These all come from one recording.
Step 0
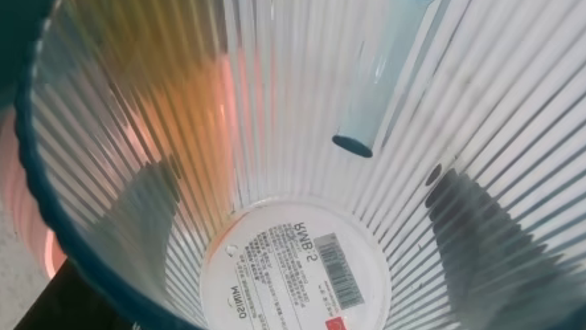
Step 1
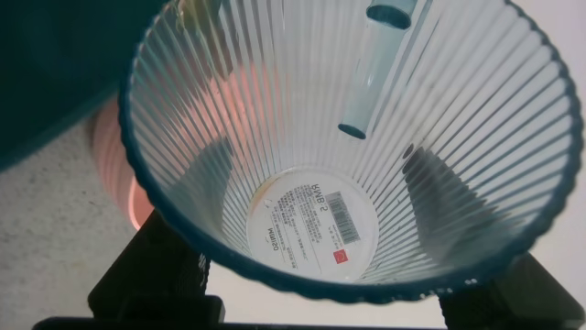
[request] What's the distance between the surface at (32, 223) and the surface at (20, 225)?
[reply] roughly 0.008 metres
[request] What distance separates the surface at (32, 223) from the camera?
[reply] roughly 0.213 metres
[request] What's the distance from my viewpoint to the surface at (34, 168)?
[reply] roughly 0.192 metres
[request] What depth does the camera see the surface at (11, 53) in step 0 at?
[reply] roughly 0.107 metres
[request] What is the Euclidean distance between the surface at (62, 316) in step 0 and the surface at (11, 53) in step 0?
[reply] roughly 0.072 metres
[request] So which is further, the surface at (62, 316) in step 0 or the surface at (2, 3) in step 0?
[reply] the surface at (2, 3) in step 0
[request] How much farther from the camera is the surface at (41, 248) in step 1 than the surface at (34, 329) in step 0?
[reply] 0.162 metres
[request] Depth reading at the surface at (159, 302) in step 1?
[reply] roughly 0.065 metres
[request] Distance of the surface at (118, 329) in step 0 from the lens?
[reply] roughly 0.075 metres
